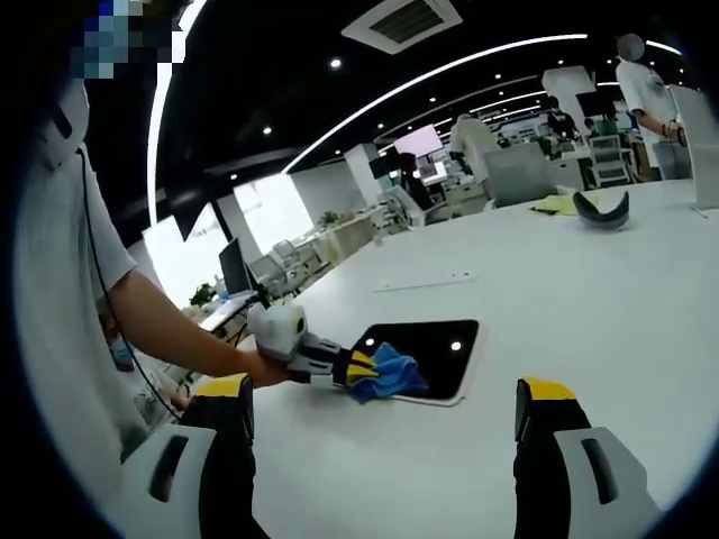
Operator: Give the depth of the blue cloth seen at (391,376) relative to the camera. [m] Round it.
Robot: 0.30 m.
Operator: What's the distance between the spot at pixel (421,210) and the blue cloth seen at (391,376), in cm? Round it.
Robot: 208 cm.
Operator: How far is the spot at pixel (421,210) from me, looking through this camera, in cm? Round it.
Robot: 220 cm.
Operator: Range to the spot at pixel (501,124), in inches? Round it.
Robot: 183 in.
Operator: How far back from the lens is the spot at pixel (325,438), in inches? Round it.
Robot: 10 in.
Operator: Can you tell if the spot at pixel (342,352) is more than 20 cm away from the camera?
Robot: Yes.
